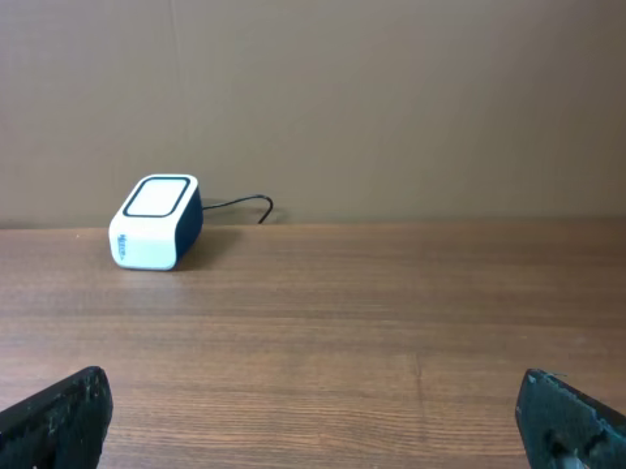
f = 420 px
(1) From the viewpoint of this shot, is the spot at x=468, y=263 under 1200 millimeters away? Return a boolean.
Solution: True
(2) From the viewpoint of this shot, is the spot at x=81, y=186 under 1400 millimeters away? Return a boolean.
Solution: True
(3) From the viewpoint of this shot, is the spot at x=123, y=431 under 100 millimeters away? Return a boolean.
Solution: False
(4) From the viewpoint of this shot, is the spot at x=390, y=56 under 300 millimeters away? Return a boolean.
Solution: False
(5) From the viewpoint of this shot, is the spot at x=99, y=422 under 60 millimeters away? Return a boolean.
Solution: False
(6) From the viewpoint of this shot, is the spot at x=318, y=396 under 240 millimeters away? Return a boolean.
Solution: False
